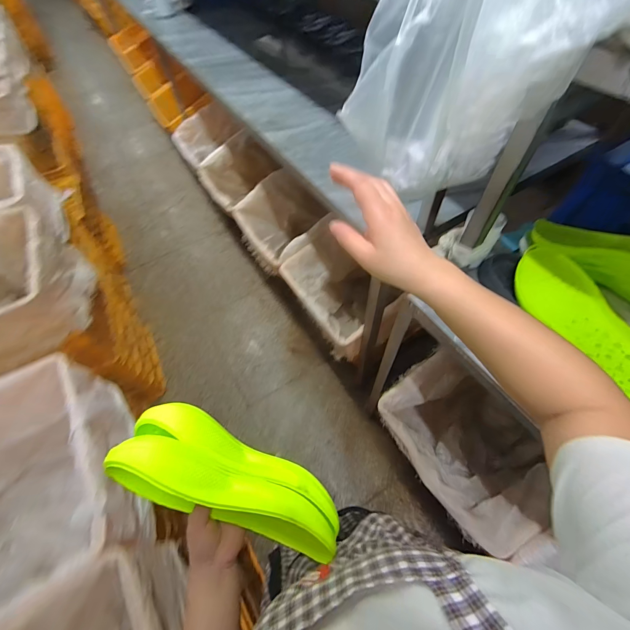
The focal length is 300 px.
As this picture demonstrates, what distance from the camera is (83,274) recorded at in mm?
1186

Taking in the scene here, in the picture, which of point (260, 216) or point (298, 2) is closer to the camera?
point (260, 216)

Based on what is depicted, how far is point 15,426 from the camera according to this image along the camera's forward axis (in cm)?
77.2

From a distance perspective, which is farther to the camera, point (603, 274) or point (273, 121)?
point (273, 121)

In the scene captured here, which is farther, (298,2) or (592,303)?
(298,2)

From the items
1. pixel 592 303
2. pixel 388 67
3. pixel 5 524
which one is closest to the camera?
pixel 388 67

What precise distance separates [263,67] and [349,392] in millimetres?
1471

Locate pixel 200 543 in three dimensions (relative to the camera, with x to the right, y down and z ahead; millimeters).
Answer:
(-140, 278, 371)

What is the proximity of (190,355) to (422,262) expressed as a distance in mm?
1600

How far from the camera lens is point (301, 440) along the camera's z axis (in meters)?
1.372

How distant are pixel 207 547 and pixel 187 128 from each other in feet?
7.740

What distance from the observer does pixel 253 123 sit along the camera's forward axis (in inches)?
40.37

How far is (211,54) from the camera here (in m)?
1.362

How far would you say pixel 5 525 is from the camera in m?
0.897

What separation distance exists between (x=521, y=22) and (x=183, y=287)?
6.420 ft

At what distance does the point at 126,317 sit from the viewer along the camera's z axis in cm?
147.0

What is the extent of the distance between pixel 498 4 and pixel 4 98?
2.461 meters

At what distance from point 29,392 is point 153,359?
831mm

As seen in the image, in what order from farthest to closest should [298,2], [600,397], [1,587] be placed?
[298,2] > [1,587] > [600,397]

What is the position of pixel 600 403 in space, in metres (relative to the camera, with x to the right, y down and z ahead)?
(0.247, 0.077, 0.264)

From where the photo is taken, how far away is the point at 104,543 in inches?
21.51

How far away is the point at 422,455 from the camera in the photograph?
874mm

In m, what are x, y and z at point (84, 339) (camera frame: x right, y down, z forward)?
(-0.840, 0.089, 1.110)
